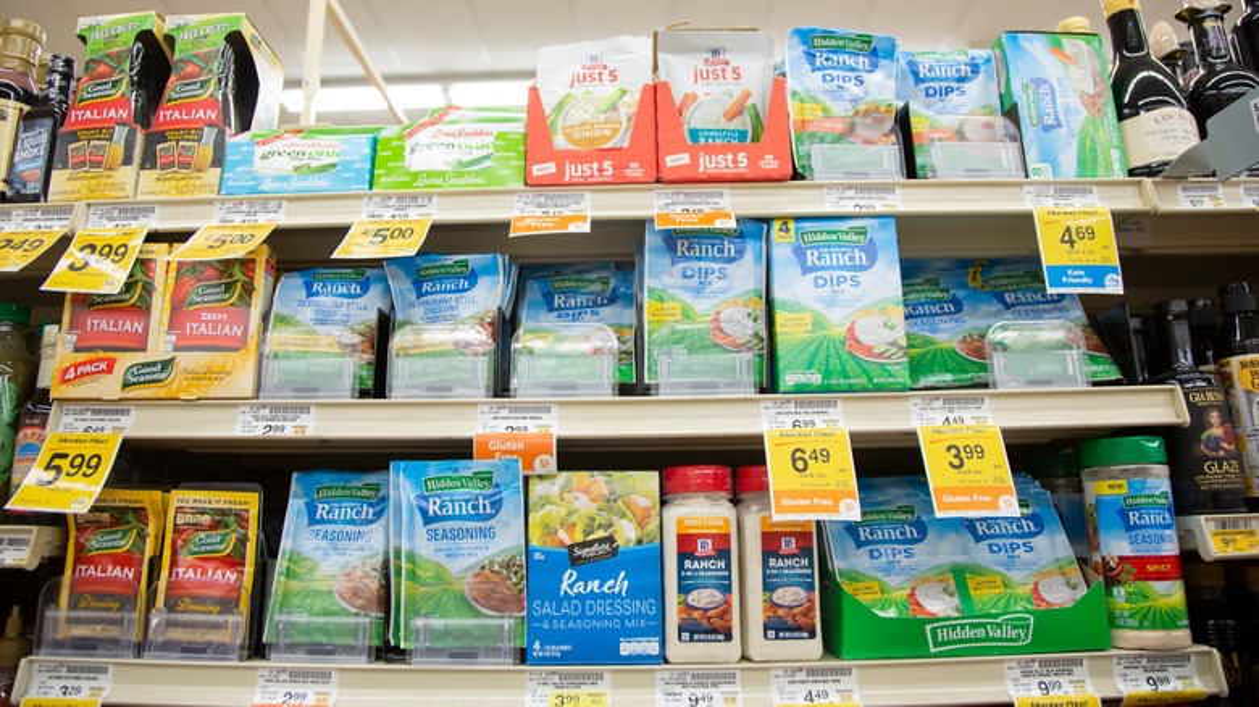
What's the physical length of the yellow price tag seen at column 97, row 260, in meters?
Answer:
0.09
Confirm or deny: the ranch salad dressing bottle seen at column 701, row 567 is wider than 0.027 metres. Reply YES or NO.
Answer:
YES
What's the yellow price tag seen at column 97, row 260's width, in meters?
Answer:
0.06
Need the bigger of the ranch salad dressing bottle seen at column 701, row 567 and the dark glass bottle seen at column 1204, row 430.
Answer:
dark glass bottle
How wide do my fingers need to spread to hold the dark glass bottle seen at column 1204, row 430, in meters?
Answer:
0.05
